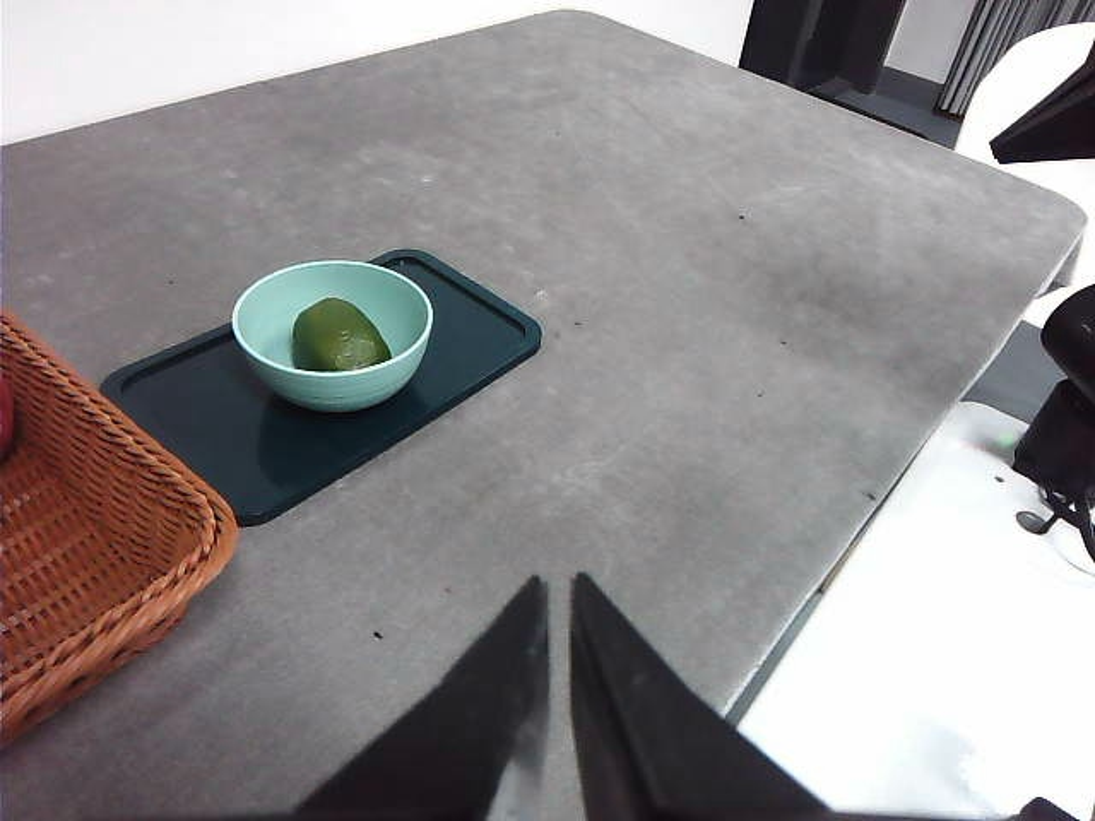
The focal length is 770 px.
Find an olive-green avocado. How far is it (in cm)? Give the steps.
Pixel: (341, 336)
Opposite edges: (293, 334), (378, 334)
Size in pixels = 378 - 293 = 85 px
True size ≈ 5.4 cm
Distance = focal length × true size / size in pixels = 770 × 5.4 / 85 = 48.9 cm
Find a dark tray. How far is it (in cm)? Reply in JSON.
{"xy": [223, 428], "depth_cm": 48.8}
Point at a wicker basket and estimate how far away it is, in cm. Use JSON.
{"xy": [86, 548], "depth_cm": 40.4}
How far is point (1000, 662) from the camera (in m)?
0.425
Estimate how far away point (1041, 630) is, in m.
0.443
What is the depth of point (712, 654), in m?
0.409
